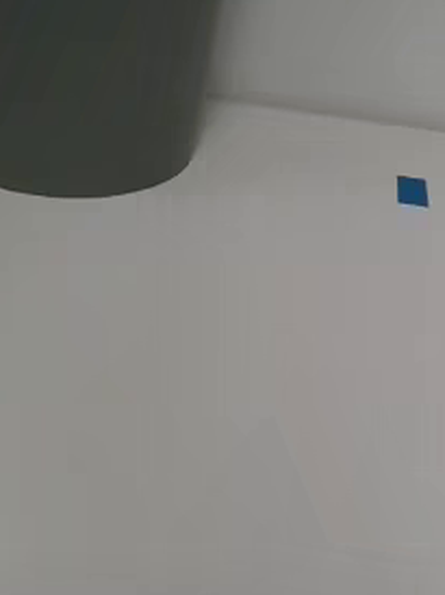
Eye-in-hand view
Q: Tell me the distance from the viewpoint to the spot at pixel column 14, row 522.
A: 298 mm
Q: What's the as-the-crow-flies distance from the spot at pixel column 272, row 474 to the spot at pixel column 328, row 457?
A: 25 mm
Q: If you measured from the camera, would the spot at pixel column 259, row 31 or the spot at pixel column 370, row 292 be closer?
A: The spot at pixel column 370, row 292
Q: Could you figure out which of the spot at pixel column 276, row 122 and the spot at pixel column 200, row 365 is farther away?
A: The spot at pixel column 276, row 122
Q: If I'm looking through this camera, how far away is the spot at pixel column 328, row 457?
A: 335 mm
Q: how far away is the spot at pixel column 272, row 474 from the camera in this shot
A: 326 mm
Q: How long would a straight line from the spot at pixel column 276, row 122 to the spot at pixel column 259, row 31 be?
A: 64 mm
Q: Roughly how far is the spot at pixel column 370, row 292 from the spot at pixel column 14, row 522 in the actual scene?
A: 212 mm
